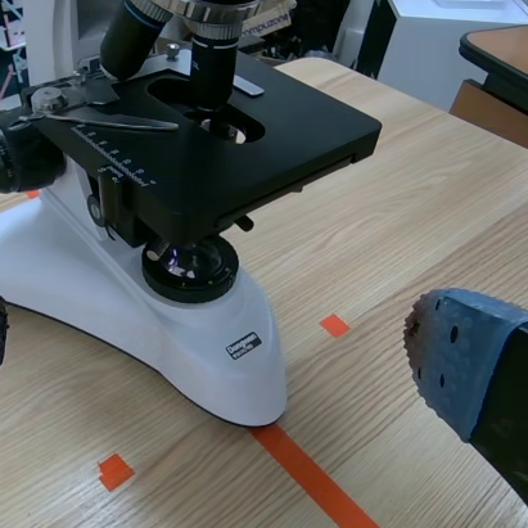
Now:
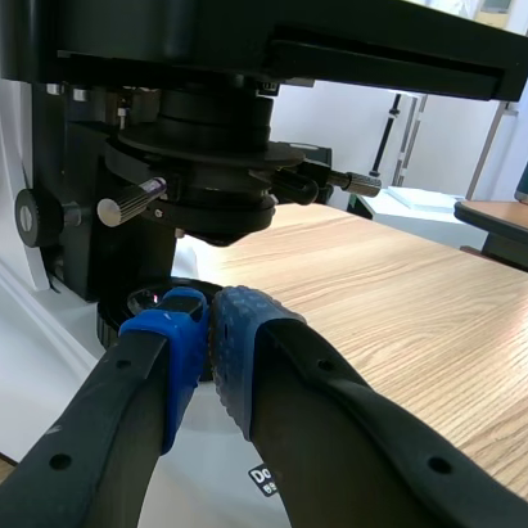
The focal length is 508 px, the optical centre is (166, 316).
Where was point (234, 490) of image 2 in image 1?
[217, 358]
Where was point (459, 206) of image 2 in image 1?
[464, 41]
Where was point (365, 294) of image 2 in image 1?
[339, 175]
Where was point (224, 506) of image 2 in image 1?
[212, 366]
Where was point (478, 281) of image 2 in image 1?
[443, 149]
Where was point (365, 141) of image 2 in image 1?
out of view
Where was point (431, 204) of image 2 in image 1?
out of view
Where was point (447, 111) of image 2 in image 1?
out of view
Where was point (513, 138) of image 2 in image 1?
out of view
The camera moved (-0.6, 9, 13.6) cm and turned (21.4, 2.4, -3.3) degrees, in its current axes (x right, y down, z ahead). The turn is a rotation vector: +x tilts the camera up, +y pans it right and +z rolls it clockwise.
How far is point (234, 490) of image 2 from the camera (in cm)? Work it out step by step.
In image 1: (217, 358)
Lens distortion: small
Corrected for the turn = (217, 358) rotated by (-21.4, -2.4, 3.3) degrees = (191, 567)
Disparity in y = 567 - 490 = 77 px
Pixels from centre = 567 - 316 = 251 px
Depth = (focal length × move down - pixels from centre × move ahead) / disparity = (508 × 9 - 251 × 13.6) / 77 = (4572 - 3413.6) / 77 = 1158.4 / 77 = 15.0 cm
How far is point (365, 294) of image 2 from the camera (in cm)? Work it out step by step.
In image 1: (339, 175)
Lens distortion: small
Corrected for the turn = (339, 175) rotated by (-21.4, -2.4, 3.3) degrees = (313, 378)
Disparity in y = 378 - 294 = 84 px
Pixels from centre = 378 - 316 = 62 px
Depth = (focal length × move down - pixels from centre × move ahead) / disparity = (508 × 9 - 62 × 13.6) / 84 = (4572 - 843.2) / 84 = 3728.8 / 84 = 44.4 cm
